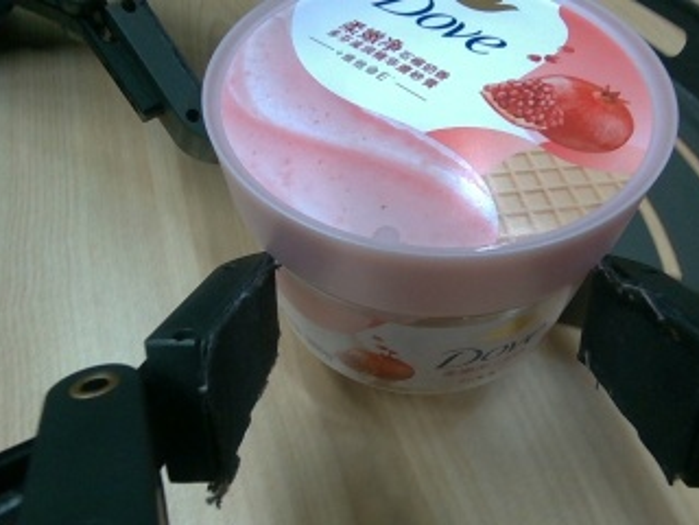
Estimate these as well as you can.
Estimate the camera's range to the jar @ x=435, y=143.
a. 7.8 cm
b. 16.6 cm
a.
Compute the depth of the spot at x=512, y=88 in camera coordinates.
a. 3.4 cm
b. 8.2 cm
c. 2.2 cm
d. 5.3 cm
b.
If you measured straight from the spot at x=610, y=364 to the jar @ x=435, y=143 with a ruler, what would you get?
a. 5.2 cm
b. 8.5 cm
a.
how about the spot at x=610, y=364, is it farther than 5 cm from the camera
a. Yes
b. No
a.
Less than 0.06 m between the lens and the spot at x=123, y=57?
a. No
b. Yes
a.
